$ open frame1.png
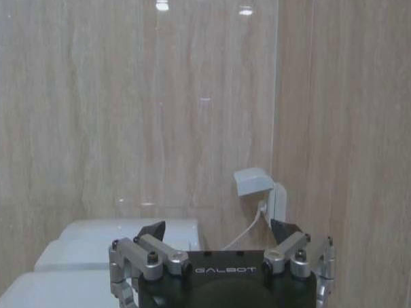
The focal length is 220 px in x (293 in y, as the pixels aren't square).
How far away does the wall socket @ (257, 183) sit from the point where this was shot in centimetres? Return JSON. {"estimate_cm": 64.0}
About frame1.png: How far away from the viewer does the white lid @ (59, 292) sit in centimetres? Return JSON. {"estimate_cm": 44.0}
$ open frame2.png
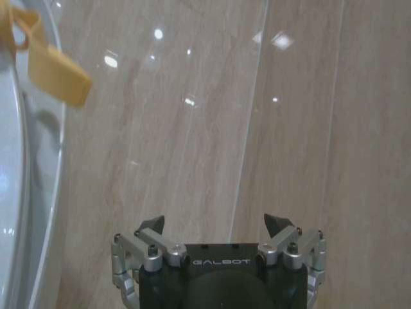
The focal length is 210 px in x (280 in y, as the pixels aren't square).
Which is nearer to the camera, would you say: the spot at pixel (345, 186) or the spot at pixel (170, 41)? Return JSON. {"estimate": "spot at pixel (345, 186)"}
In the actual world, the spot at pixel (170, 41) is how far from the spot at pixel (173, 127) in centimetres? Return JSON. {"estimate_cm": 19.7}
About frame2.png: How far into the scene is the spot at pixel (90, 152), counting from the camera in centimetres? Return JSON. {"estimate_cm": 53.4}
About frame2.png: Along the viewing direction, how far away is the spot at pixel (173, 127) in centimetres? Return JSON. {"estimate_cm": 60.3}
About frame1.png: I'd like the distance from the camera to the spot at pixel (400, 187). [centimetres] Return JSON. {"estimate_cm": 27.9}
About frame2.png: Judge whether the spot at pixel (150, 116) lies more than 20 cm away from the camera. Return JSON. {"estimate": true}
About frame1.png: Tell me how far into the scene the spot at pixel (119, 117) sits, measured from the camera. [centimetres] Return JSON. {"estimate_cm": 75.4}
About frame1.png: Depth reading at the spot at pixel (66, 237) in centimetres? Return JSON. {"estimate_cm": 62.6}
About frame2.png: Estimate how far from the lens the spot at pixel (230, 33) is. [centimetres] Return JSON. {"estimate_cm": 68.3}
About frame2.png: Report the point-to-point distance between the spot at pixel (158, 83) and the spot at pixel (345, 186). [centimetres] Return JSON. {"estimate_cm": 49.2}
